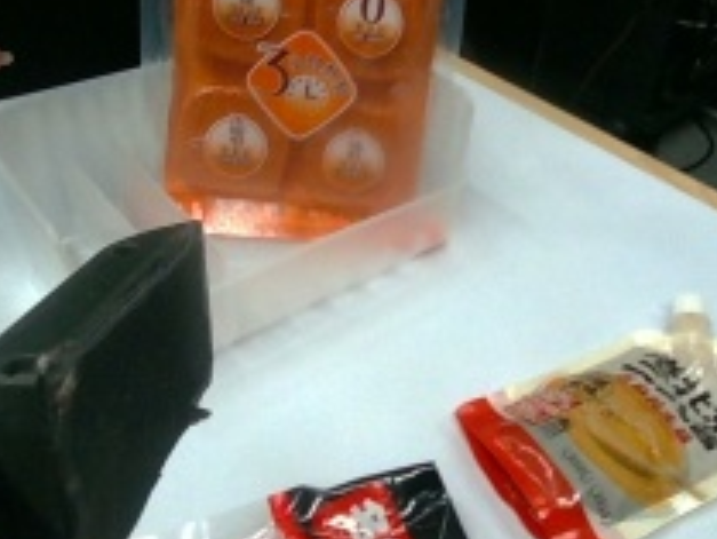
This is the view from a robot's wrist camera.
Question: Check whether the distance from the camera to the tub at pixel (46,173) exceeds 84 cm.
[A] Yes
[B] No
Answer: [B]

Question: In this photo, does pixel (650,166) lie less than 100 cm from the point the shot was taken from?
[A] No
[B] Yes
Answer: [B]

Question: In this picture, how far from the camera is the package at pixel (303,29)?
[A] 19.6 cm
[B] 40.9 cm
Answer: [B]

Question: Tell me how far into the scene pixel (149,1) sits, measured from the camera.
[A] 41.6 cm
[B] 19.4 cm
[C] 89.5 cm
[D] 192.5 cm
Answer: [A]

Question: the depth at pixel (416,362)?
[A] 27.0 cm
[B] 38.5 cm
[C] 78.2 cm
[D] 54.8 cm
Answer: [B]

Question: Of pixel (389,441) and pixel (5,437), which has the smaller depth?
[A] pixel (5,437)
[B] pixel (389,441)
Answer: [A]

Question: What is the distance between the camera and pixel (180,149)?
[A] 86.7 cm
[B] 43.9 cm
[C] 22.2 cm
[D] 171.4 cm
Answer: [B]

